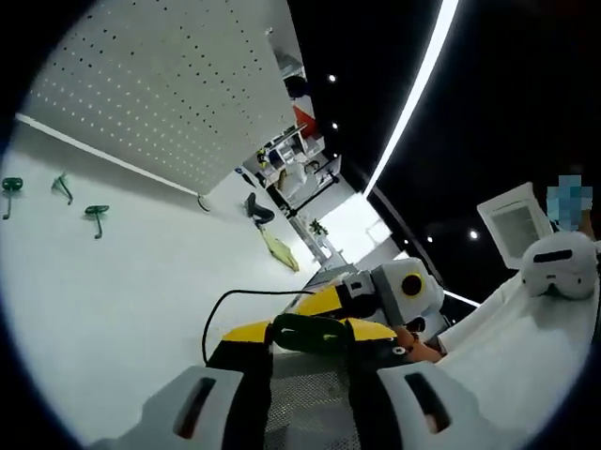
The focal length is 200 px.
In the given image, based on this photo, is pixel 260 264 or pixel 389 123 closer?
pixel 260 264

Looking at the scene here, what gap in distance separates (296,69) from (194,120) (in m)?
2.87

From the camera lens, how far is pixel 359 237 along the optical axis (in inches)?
224.90

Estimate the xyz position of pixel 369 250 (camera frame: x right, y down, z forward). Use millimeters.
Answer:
(1906, 622, 5656)

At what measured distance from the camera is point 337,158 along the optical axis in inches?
79.27

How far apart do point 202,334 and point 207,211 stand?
38.3 cm

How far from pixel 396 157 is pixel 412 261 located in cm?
383.0

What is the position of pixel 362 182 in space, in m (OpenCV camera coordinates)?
(1.662, -1.370, 5.441)

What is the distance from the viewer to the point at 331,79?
2879 mm

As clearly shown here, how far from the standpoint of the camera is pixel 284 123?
1.646ft

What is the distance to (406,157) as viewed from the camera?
3.11 meters

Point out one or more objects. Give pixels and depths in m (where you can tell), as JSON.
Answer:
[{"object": "black cable", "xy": [212, 312]}, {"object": "white perforated mounting plate", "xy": [159, 94]}, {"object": "white table", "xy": [113, 300]}, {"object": "green hook", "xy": [317, 332], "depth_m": 0.104}]

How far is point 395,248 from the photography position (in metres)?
5.58

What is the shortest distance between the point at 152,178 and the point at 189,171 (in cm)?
10.2

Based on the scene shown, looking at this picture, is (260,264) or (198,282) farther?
(260,264)

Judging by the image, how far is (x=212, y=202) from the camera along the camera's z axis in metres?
0.60

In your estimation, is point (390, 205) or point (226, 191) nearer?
point (226, 191)

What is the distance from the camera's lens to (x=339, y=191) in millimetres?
5845
